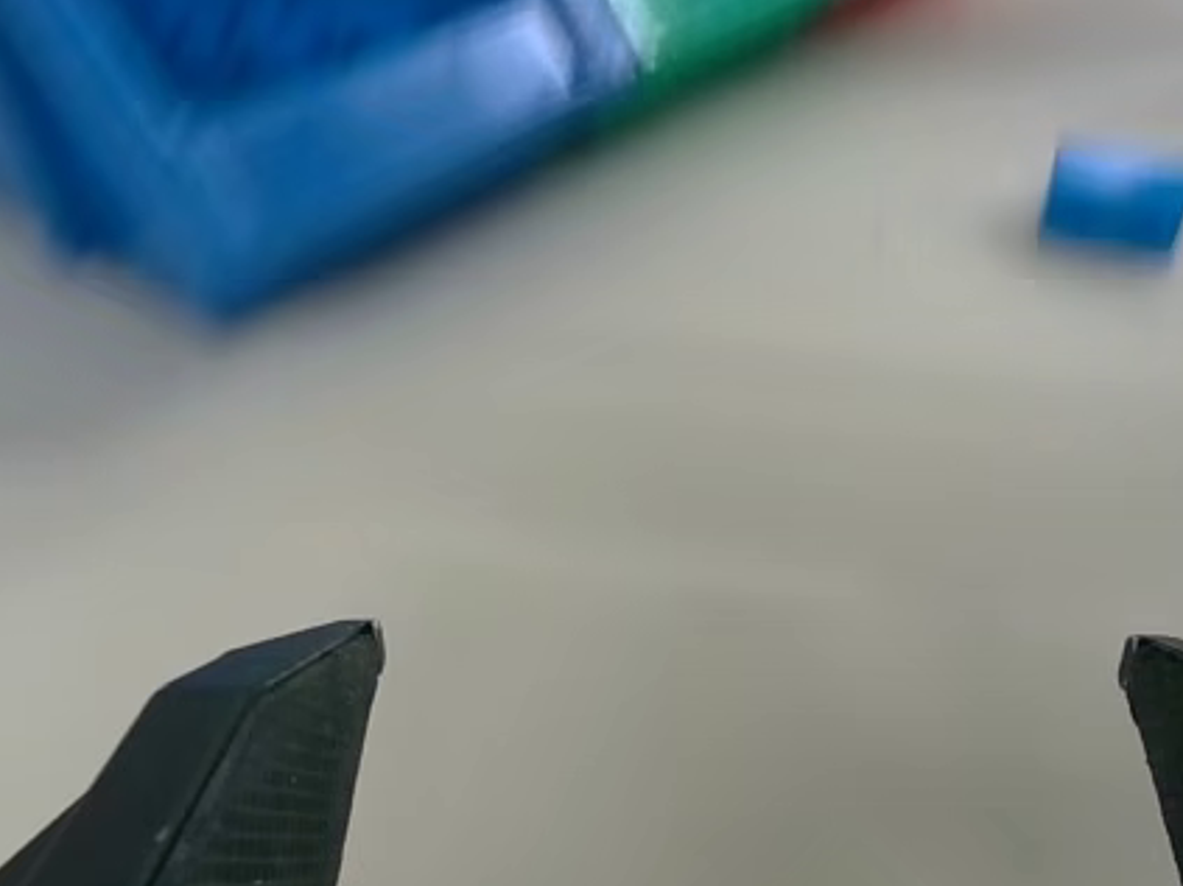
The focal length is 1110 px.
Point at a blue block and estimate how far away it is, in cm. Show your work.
Pixel: (1120, 199)
Opposite edges: (1111, 244), (1125, 150)
Size in pixels = √((1125 − 1111)² + (244 − 150)²) = 95 px
Real size ≈ 2.2 cm
Distance = focal length × real size / size in pixels = 1110 × 2.2 / 95 = 25.7 cm
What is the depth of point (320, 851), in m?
0.08
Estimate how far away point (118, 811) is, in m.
0.06
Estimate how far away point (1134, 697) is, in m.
0.10
